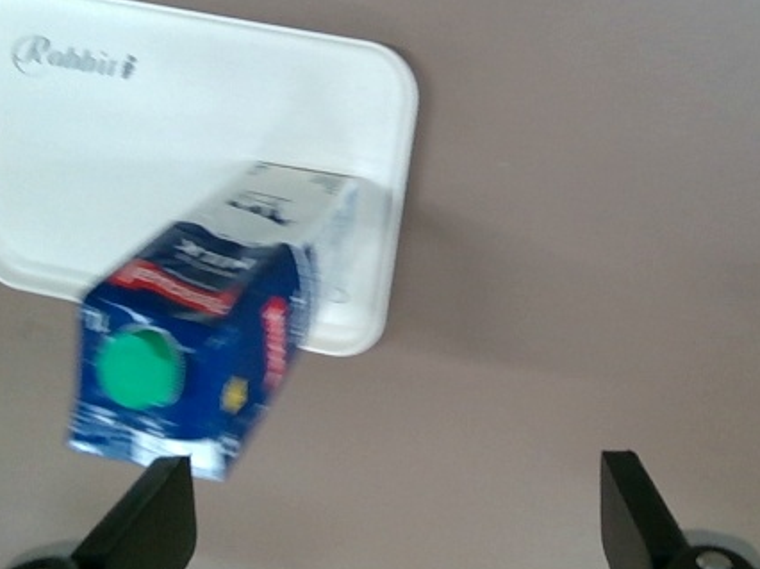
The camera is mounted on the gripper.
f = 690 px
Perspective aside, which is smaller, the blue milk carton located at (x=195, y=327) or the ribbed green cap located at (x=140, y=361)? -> the ribbed green cap
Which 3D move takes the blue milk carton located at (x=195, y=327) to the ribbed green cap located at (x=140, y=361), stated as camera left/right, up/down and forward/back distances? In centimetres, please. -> 1.9 cm to the left, 1.2 cm down, 0.9 cm back
